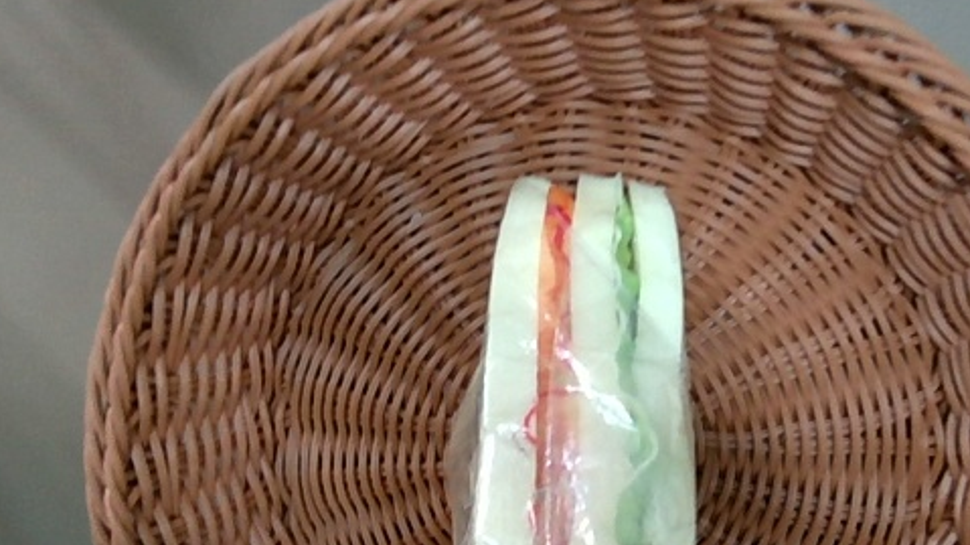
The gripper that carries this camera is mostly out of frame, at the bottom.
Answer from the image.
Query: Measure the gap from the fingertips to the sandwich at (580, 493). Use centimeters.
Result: My estimate: 1.5 cm.
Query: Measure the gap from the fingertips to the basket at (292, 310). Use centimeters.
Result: My estimate: 14.6 cm.
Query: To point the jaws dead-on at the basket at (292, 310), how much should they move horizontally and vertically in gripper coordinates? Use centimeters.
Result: Shift 8.7 cm to the left and 2.3 cm up.
